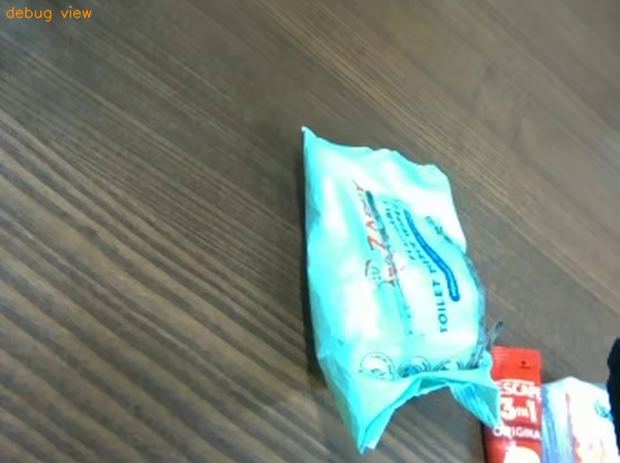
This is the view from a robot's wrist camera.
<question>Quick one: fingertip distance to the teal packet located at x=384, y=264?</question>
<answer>approximately 122 millimeters</answer>
